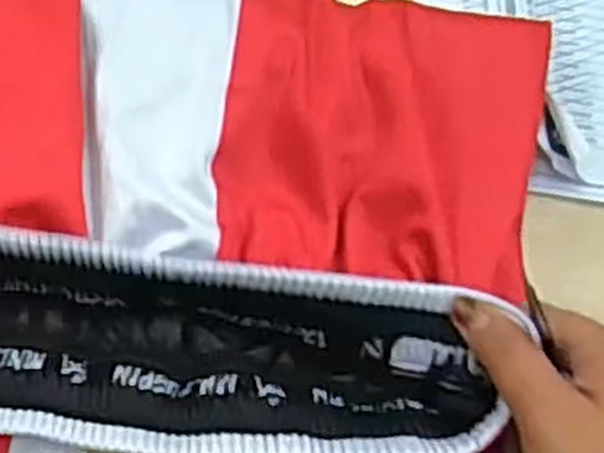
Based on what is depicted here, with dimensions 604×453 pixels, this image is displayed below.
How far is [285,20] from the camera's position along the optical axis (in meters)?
0.42

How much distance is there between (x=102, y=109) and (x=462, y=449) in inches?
8.10

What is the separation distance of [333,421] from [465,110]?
16.0 centimetres

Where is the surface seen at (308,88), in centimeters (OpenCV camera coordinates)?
(0.0, -6.3, 41.2)

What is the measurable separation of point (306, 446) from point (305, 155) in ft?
0.43

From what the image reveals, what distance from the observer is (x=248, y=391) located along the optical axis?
1.188 ft

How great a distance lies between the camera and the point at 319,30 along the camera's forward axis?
1.392 ft

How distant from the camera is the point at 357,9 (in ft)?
1.44

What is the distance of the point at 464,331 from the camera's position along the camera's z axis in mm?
382

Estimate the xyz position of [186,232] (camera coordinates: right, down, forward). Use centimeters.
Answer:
(-5.2, 0.3, 38.0)

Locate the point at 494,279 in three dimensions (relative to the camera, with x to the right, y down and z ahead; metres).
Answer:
(0.079, 0.023, 0.409)

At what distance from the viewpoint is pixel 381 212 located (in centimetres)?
41.3

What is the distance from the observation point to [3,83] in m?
0.38

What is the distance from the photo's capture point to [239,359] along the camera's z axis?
0.38 metres

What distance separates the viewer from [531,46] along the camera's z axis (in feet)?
1.50

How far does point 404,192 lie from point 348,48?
7.3 cm
